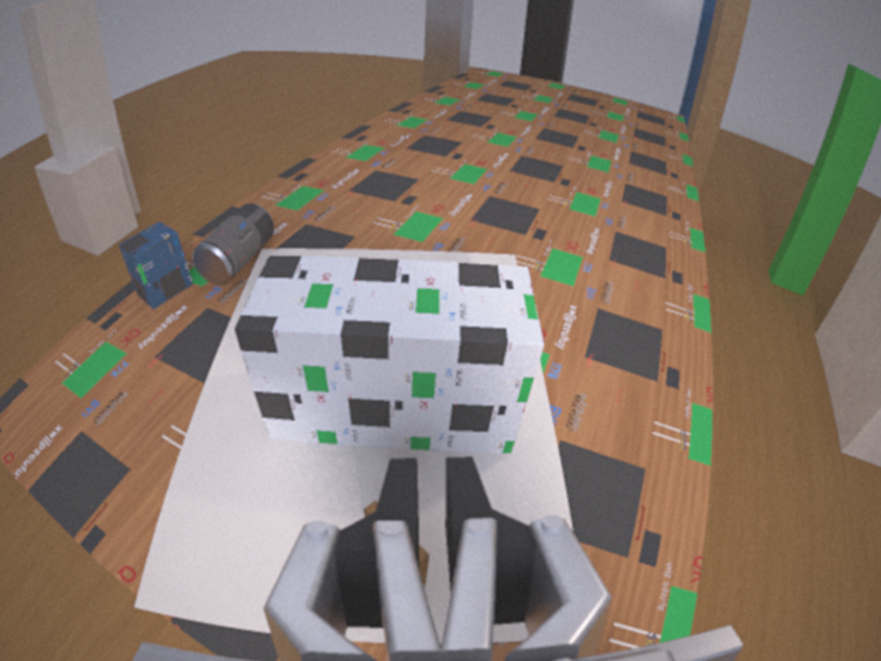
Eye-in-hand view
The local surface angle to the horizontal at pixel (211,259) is 89 deg.
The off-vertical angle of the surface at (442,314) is 90 deg.
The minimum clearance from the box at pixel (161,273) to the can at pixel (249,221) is 1.0cm.
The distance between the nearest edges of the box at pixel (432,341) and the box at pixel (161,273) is 22.7cm.
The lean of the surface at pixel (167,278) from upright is 0 deg.
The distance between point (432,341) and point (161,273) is 42.1cm.
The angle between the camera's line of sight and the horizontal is 42 deg.
